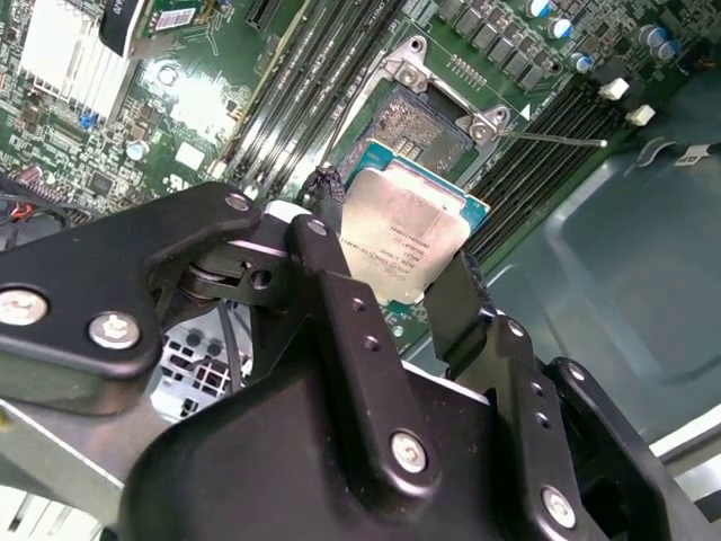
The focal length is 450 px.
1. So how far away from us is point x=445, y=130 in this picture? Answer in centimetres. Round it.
About 23 centimetres.
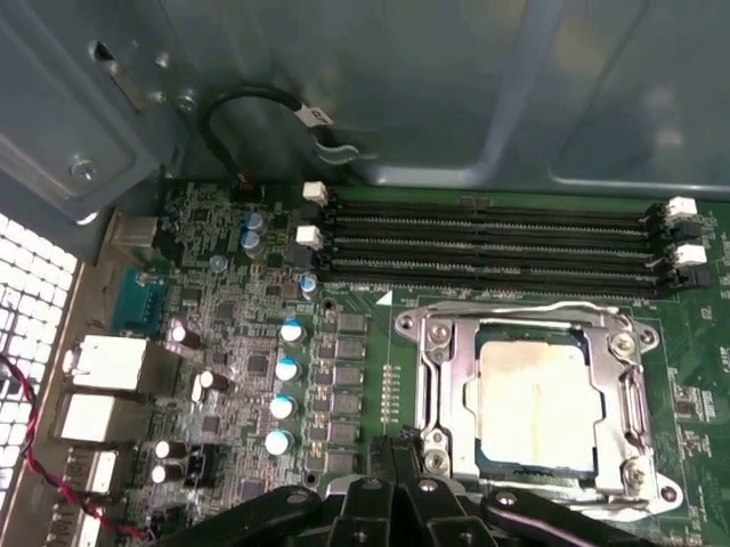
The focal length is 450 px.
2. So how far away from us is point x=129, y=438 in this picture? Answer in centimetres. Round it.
About 16 centimetres.
